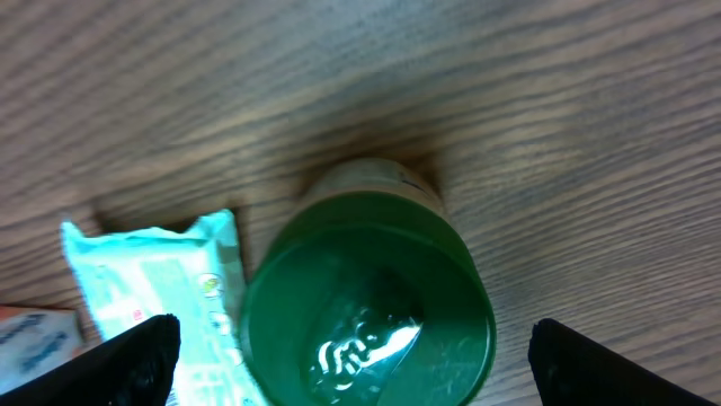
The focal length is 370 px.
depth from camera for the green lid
8.9 cm, roughly.

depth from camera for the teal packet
15.3 cm, roughly.

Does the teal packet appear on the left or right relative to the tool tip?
Looks like left.

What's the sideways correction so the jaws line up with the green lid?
It's 0.3 cm right.

